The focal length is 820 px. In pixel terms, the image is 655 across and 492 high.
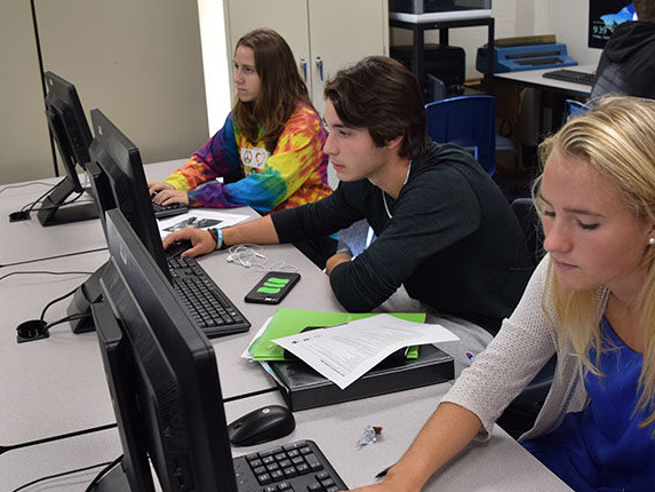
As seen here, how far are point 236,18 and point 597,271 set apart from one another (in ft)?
10.4

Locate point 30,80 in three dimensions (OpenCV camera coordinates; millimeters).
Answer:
(-1183, -658, 3212)

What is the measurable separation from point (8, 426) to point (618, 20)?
4.25 meters

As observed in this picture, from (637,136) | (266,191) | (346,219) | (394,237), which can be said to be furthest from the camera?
(266,191)

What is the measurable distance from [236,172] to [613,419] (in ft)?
6.49

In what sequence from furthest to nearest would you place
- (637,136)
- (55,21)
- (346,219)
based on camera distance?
1. (55,21)
2. (346,219)
3. (637,136)

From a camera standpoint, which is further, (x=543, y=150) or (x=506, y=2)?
(x=506, y=2)

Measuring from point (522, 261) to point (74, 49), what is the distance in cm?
214

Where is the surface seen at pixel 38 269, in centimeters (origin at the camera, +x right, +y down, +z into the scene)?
(-80, 6, 223)

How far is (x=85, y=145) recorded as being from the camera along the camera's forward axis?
2.29 meters

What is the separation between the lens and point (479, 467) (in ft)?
4.08

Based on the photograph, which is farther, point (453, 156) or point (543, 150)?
point (453, 156)

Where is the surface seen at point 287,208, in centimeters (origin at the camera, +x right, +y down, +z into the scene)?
(-12, -11, 254)

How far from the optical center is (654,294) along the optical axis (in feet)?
3.66

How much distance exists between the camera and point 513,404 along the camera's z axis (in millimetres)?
1617

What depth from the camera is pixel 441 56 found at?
15.9 ft

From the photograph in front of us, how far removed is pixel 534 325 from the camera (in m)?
1.34

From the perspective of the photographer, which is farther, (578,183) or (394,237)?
(394,237)

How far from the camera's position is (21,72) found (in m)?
3.19

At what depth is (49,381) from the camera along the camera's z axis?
158cm

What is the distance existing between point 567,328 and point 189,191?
5.61 ft

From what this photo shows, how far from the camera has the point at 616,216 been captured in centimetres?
109

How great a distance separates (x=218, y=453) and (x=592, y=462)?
0.82 metres
